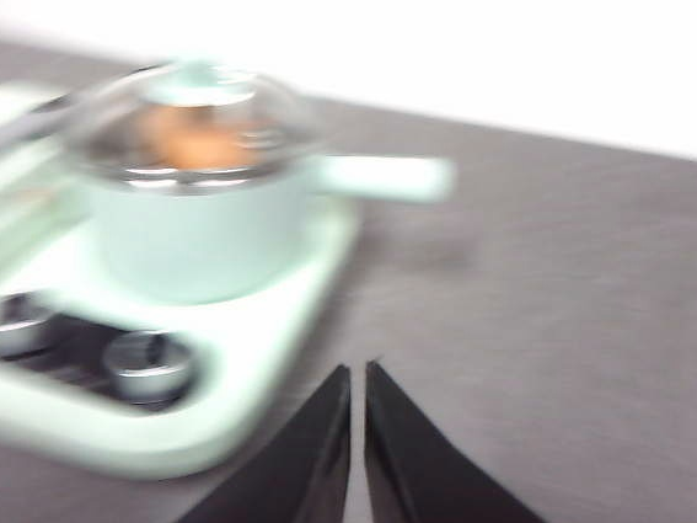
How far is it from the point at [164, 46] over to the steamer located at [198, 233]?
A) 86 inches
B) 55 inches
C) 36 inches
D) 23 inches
D)

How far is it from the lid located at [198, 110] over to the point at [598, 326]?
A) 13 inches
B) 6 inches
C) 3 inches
A)

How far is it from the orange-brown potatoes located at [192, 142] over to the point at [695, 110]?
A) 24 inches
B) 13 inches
A)

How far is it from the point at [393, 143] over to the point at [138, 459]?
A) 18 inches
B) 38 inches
A)

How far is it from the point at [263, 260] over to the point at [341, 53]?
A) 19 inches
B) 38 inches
A)

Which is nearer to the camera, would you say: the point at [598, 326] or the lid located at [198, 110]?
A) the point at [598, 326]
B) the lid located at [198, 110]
B)

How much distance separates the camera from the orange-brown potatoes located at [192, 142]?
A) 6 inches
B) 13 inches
B)

